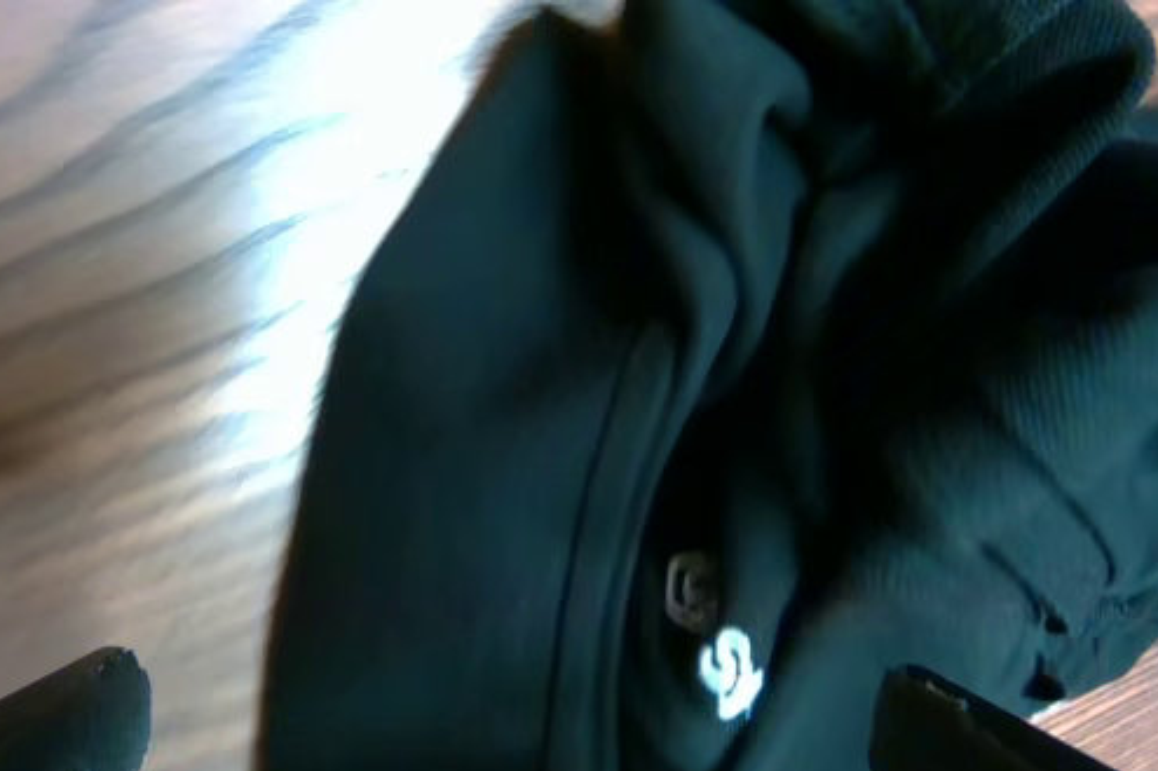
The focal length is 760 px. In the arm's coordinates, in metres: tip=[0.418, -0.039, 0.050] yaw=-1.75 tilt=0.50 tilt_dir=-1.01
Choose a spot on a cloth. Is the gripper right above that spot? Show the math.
Cloth: at (807, 303)
Going straight down, the gripper lands at: (414, 579)
Offset right in the picture ~ 0.072 m
Offset up in the picture ~ 0.051 m
Picture right, in the arm's axes = (cos(yaw), sin(yaw)) = (cos(-1.75), sin(-1.75)) = (-0.178, -0.984)
Picture up, in the arm's axes = (-sin(yaw), cos(yaw)) = (0.984, -0.178)
Move = offset right * picture right + offset up * picture up = 0.072 * (-0.178, -0.984) + 0.051 * (0.984, -0.178) = (0.037, -0.080) m
New position = tip + move = (0.418, -0.039) + (0.037, -0.080) = (0.455, -0.119) m
Distance to move = sqrt(0.037**2 + (-0.080)**2) = 0.088 m
Lined up (within 0.02 m)? 0.088 >= 0.02, so no
